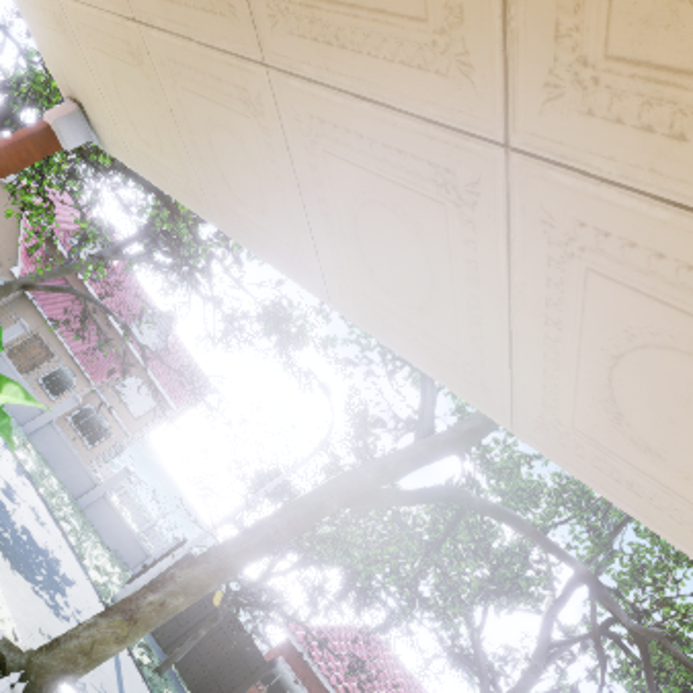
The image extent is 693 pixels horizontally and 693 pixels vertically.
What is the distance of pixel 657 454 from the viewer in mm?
1618

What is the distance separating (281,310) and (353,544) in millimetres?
8227

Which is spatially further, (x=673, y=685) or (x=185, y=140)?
(x=673, y=685)

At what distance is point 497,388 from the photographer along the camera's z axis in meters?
2.07

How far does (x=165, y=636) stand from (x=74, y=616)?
27.2 ft

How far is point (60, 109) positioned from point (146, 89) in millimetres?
1559

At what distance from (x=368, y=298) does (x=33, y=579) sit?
12.7 metres

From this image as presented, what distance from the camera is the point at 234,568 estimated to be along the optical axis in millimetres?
8381

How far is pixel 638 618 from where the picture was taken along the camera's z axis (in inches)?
632

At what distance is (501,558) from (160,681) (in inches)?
381

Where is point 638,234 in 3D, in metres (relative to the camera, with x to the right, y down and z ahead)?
(0.57, -0.21, 1.32)

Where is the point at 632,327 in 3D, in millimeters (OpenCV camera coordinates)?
(629, -36, 1463)

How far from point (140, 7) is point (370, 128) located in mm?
1400

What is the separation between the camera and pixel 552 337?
171cm

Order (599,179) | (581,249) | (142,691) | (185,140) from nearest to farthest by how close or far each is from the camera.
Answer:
(599,179) < (581,249) < (185,140) < (142,691)

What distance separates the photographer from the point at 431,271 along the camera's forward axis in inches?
79.2

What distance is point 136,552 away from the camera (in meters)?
26.5

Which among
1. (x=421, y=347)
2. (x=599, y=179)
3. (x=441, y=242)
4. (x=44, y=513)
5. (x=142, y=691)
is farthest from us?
(x=44, y=513)

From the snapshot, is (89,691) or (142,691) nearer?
(89,691)

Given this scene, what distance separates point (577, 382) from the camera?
1724 mm

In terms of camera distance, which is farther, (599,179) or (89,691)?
(89,691)

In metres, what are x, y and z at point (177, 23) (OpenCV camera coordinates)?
(-0.62, -1.16, 2.51)

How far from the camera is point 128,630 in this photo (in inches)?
309
